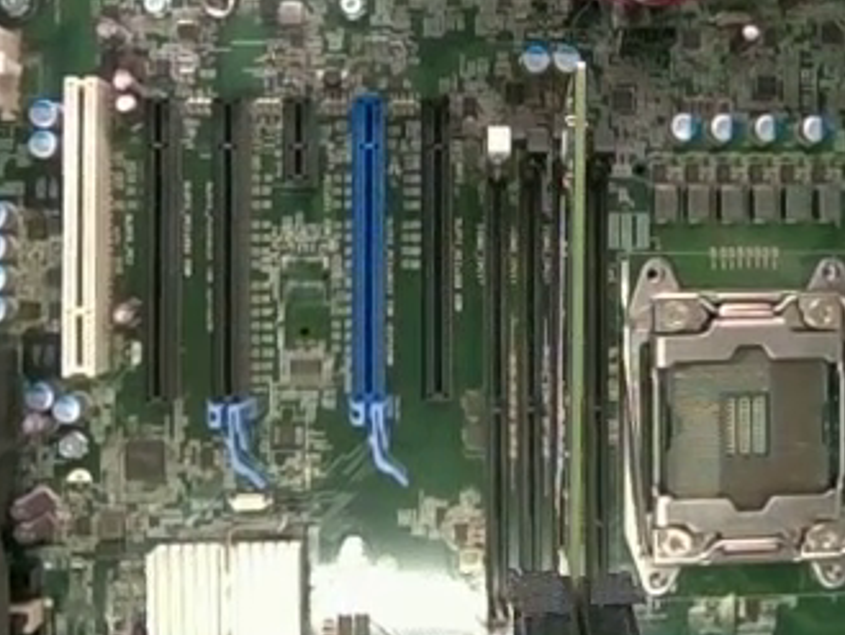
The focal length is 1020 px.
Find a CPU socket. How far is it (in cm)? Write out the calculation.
Pixel: (751, 466)
Edges: (743, 290), (755, 562)
Apparent span = √((755 - 743)² + (562 - 290)²) = 272 px
True span ≈ 8.4 cm
Depth = focal length · true span / apparent span = 1020 · 8.4 / 272 = 31.5 cm
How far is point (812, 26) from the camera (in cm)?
32.3
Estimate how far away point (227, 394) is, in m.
0.298
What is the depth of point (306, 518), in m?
0.306
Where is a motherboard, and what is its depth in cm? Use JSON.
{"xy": [414, 286], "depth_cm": 31.0}
